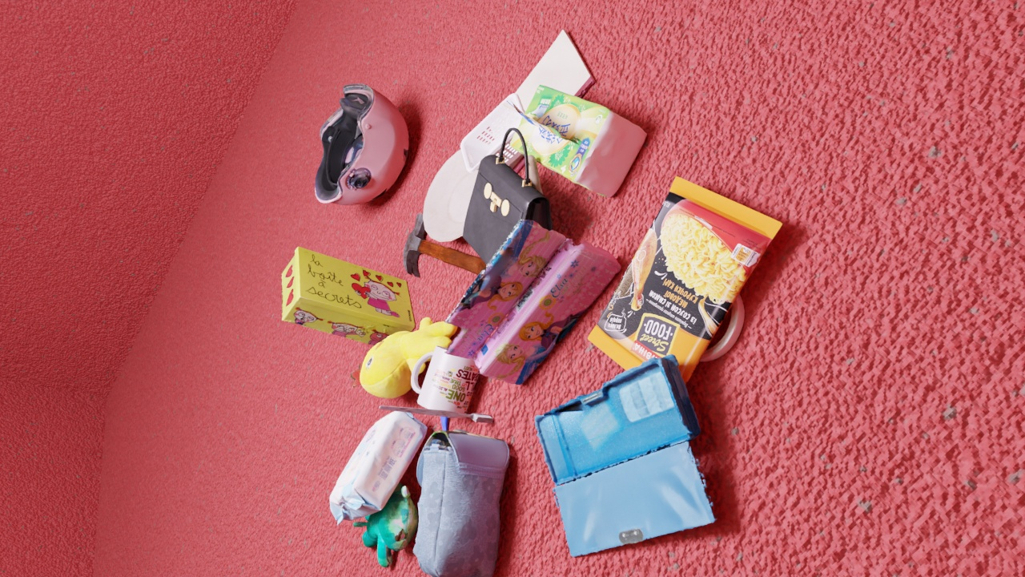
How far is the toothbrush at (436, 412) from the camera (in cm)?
100.1
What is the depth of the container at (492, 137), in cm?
117.0
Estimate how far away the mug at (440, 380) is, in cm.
110.7
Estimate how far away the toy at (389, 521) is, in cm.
114.1
